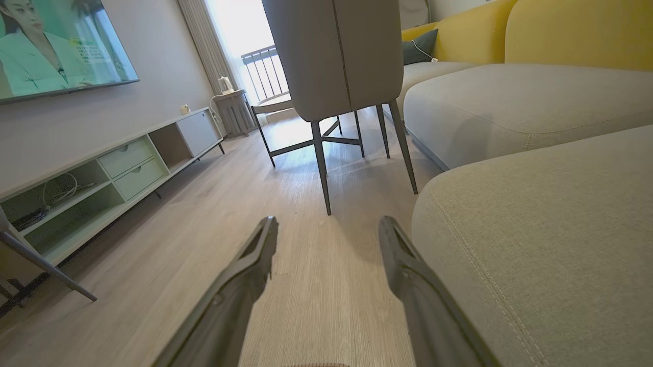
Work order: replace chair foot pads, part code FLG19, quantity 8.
What distance separates the spot at pixel (178, 300) from the camera (centimetres)? Just the number. 90.0
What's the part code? The part code is FLG19.
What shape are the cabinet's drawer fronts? Rectangular.
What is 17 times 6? 17 times 6 is 102.
How far away from the viewer does the spot at pixel (594, 293) sit (centimetres)? Just the number. 21.6
camera to the television at (55, 45) distance pls
Measure in centimetres. Just the number. 156.1
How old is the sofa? Can't tell from the photo.
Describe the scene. This is a bright living room with a light wood floor, seen from low down between two gripper fingers. A chair stands in the middle, with a yellow and grey sofa on the right and a low cabinet beneath a wall-mounted screen on the left. A window with a railing outside lets in light at the back.
